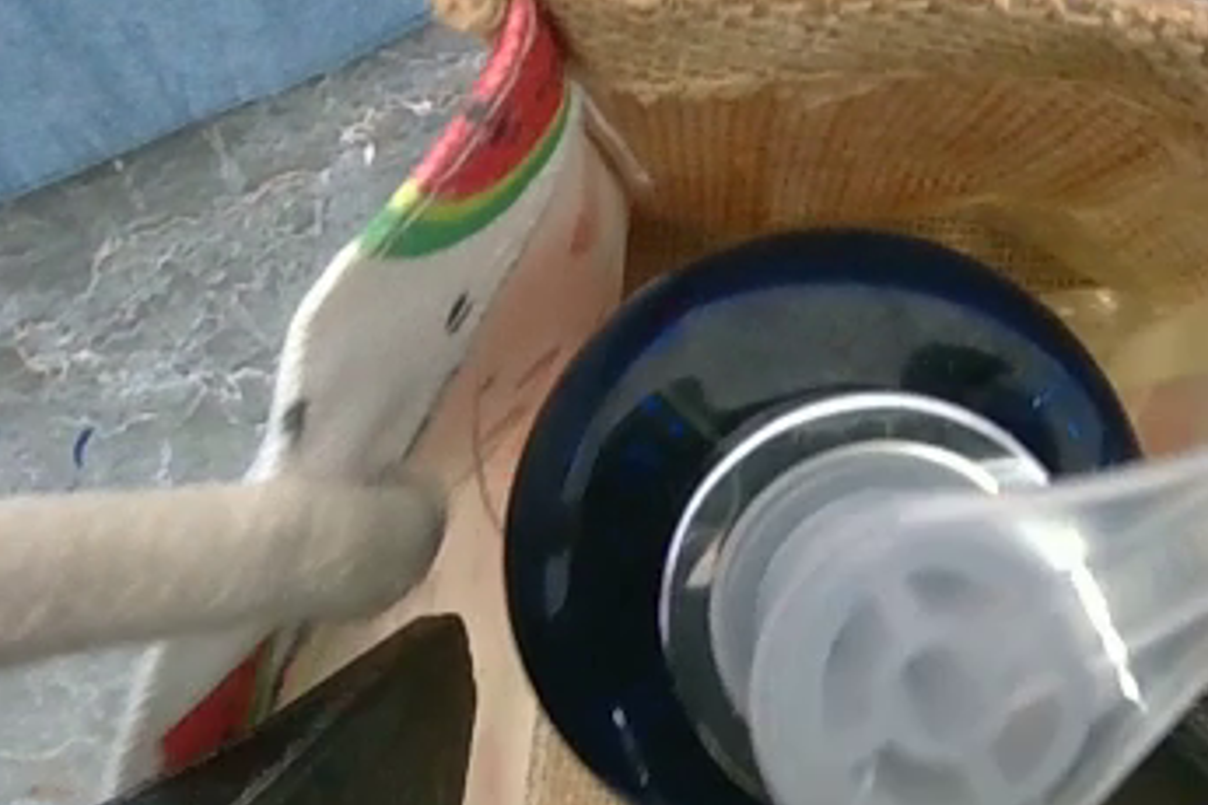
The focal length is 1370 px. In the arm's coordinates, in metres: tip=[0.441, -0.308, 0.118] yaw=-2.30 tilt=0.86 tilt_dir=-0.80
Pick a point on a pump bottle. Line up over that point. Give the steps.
Pump bottle: pixel (814, 544)
Going straight down, the gripper lands at: (760, 646)
Gap right in the image ≈ -0.001 m
Gap up in the image ≈ 0.016 m
Image right, in the arm's axes = (cos(yaw), sin(yaw)) = (cos(-2.30), sin(-2.30)) = (-0.666, -0.746)
Image up, in the arm's axes = (-sin(yaw), cos(yaw)) = (0.746, -0.666)
Move = gap right · image right + gap up · image up = -0.001 · (-0.666, -0.746) + 0.016 · (0.746, -0.666) = (0.013, -0.010) m
Target = tip + move = (0.441, -0.308) + (0.013, -0.010) = (0.454, -0.318) m
Length of the move = √(0.013² + (-0.010)²) = 0.016 m
Lined up to begin with (within 0.02 m)? 0.016 < 0.02, so yes
